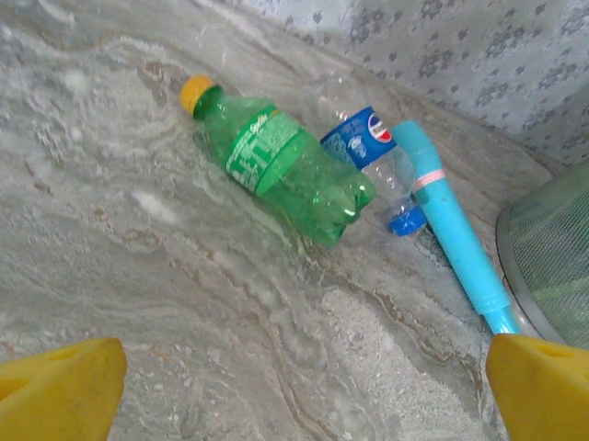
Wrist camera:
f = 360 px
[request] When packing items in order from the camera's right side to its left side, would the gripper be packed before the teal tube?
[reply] no
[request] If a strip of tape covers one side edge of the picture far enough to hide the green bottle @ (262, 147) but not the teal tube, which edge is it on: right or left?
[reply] left
